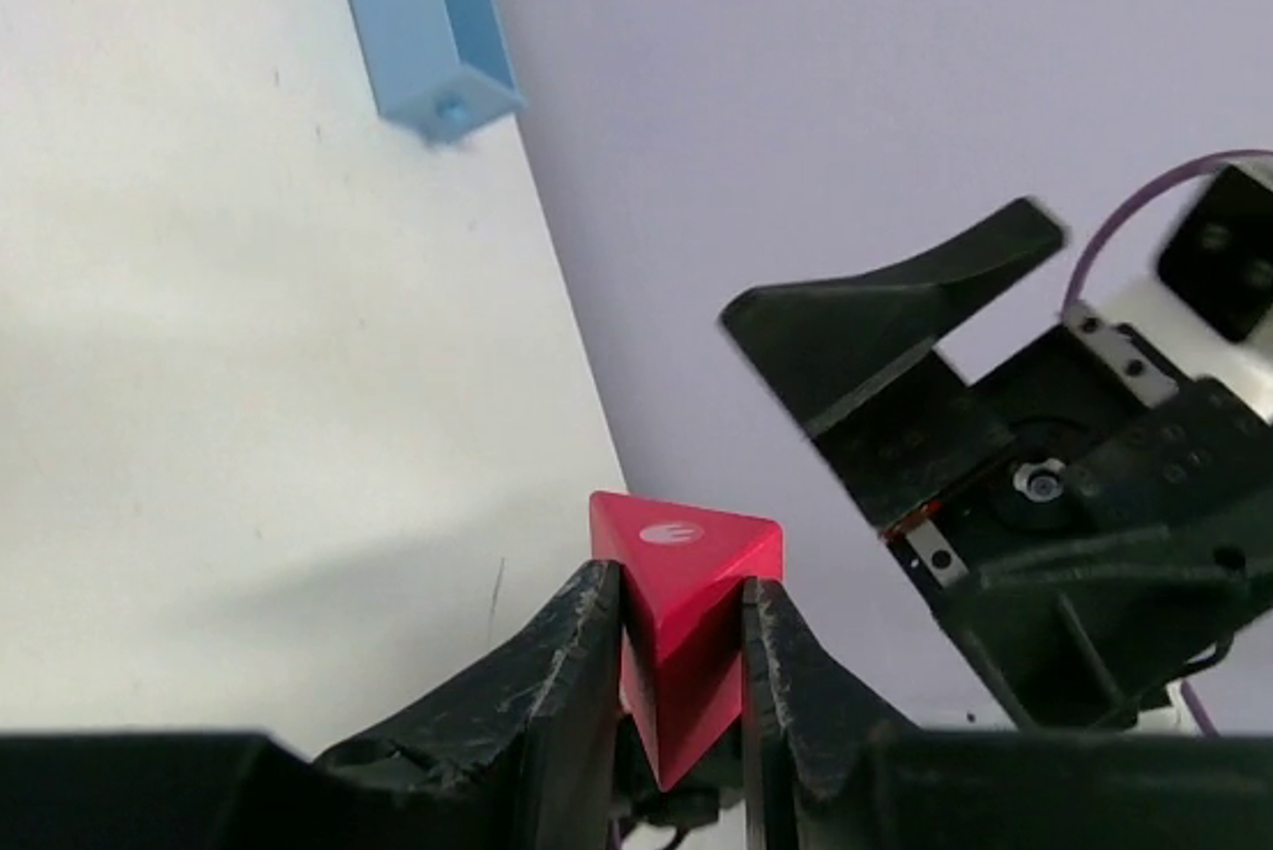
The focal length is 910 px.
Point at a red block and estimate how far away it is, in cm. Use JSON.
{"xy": [698, 583], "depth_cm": 13.6}
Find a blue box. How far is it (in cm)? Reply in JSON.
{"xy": [431, 35], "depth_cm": 59.2}
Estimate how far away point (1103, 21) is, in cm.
67.6
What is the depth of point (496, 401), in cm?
65.2
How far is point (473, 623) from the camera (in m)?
0.56
